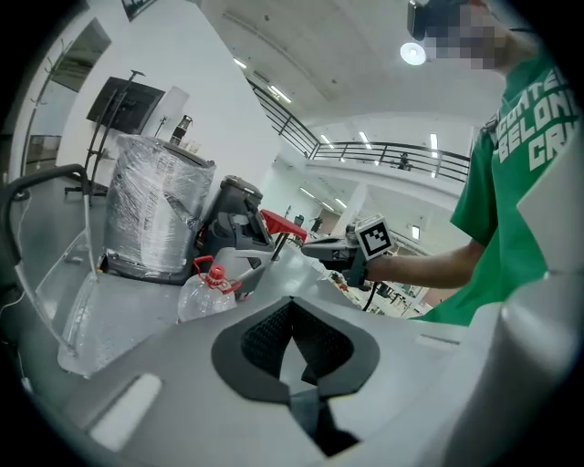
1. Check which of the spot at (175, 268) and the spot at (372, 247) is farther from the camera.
the spot at (175, 268)
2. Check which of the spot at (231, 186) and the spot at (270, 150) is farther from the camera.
the spot at (270, 150)
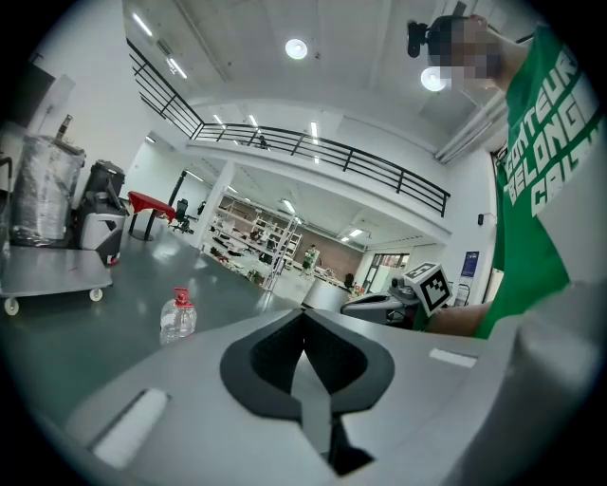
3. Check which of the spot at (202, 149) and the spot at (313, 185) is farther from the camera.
the spot at (202, 149)
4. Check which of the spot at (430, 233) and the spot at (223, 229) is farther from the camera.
the spot at (223, 229)
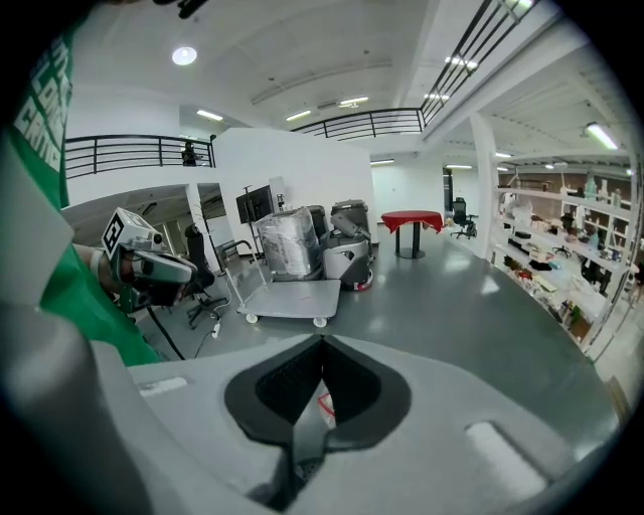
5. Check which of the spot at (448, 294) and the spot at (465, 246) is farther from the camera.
the spot at (465, 246)
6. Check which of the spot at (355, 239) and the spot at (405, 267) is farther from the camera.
the spot at (405, 267)
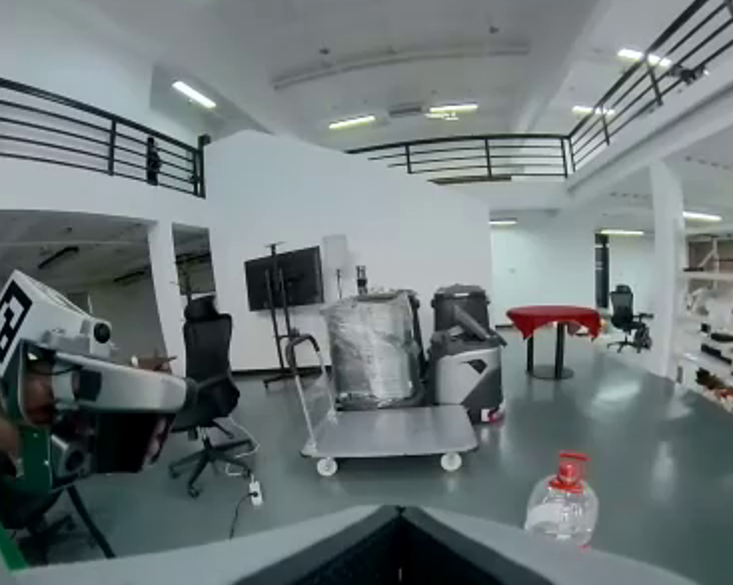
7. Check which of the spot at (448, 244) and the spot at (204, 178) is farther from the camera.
the spot at (204, 178)
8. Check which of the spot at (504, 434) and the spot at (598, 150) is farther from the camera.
the spot at (598, 150)
